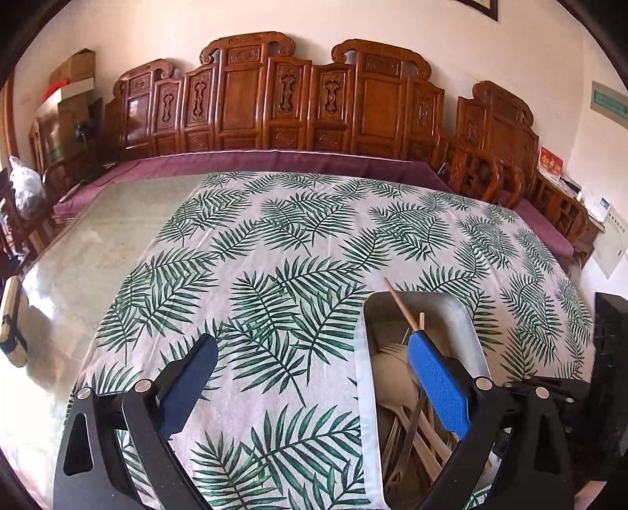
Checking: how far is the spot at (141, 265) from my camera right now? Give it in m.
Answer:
I'd say 0.312 m.
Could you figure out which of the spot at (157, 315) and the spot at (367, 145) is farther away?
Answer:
The spot at (367, 145), by depth.
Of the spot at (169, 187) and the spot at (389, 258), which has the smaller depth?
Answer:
It's the spot at (389, 258).
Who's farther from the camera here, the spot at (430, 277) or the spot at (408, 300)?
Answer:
The spot at (430, 277), by depth.
